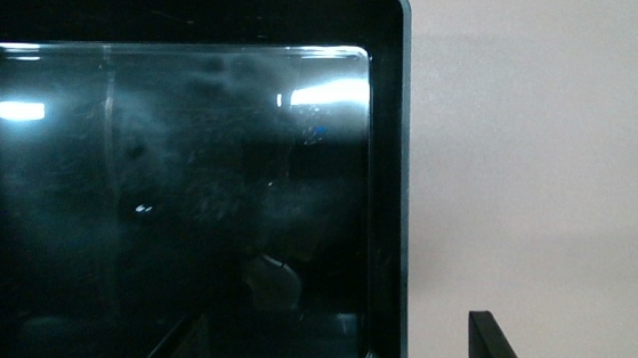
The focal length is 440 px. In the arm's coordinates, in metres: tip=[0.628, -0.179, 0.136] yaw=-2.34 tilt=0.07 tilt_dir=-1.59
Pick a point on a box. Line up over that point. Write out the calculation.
Box: at (203, 130)
Spot straight below the gripper: (340, 232)
Error right in the picture ≈ -0.090 m
Error up in the picture ≈ 0.071 m
Picture right, in the arm's axes = (cos(yaw), sin(yaw)) = (cos(-2.34), sin(-2.34)) = (-0.696, -0.718)
Picture up, in the arm's axes = (-sin(yaw), cos(yaw)) = (0.718, -0.696)
Move = error right · picture right + error up · picture up = -0.090 · (-0.696, -0.718) + 0.071 · (0.718, -0.696) = (0.114, 0.015) m
Goal = tip + move = (0.628, -0.179) + (0.114, 0.015) = (0.742, -0.164) m
Distance to move = √(0.114² + 0.015²) = 0.115 m
Lined up before the move (within 0.02 m)? 0.115 ≥ 0.02, so no
